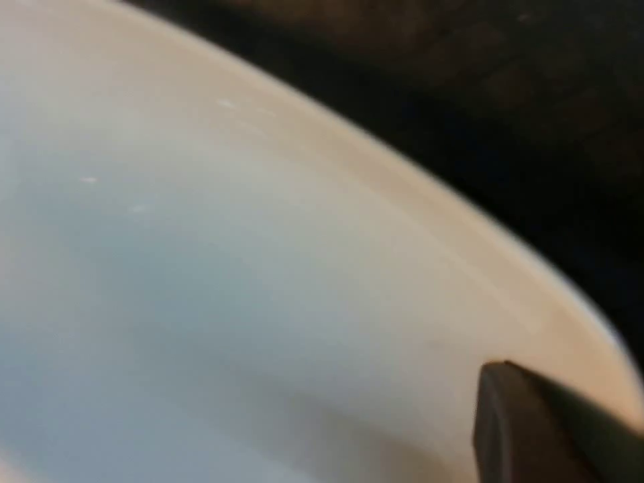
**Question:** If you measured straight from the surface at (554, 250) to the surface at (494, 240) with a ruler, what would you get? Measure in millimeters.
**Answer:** 12 millimeters

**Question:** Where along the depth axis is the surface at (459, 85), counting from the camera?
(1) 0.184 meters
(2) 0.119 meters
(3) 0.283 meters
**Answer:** (2) 0.119 meters

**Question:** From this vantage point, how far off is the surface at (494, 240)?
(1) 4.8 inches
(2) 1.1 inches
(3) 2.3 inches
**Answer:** (1) 4.8 inches

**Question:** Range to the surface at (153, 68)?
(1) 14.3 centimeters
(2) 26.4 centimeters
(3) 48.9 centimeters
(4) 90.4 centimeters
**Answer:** (1) 14.3 centimeters

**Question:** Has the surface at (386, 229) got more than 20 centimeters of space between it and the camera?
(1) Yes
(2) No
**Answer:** (2) No

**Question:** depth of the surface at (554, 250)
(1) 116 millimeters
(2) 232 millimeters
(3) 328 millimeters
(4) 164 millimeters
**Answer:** (1) 116 millimeters

